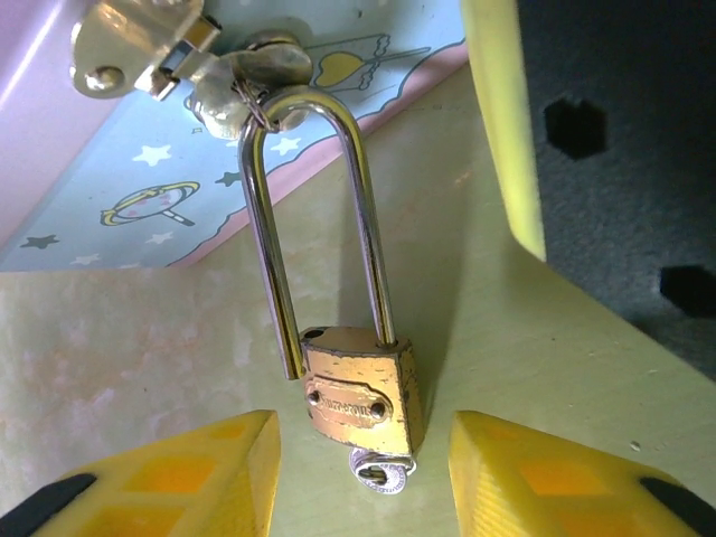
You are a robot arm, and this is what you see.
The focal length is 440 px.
The range from the camera to the brass padlock at x=360, y=397 is 9 centimetres.
Of the small key at x=380, y=473 and the point at x=190, y=357, the one in front from the camera's view is the small key at x=380, y=473.
The distance between the lens and the point at x=86, y=227 is 10 centimetres.
The depth offset of the point at x=483, y=323 relative to the point at x=85, y=122 is 3 centimetres.
The point at x=278, y=497 has a depth from the camera of 13 centimetres.
In this photo, of the point at x=206, y=46 and the point at x=437, y=151, the one closer to the camera is the point at x=206, y=46.
